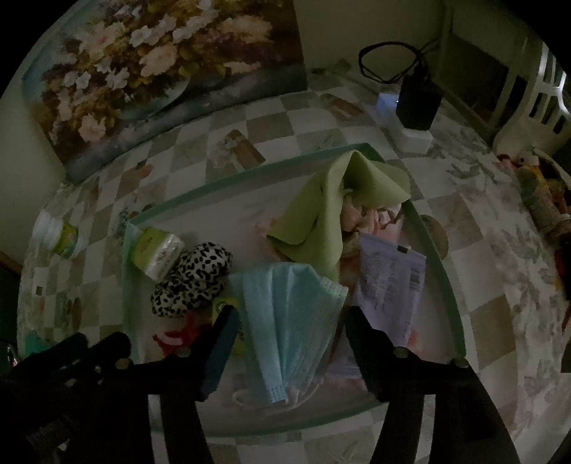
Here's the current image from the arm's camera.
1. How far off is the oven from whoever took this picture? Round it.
I don't see the oven anywhere in the frame.
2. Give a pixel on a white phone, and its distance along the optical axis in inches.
I can't see the white phone here.
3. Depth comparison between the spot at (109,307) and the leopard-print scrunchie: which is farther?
The spot at (109,307).
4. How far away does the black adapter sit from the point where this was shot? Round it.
7 inches.
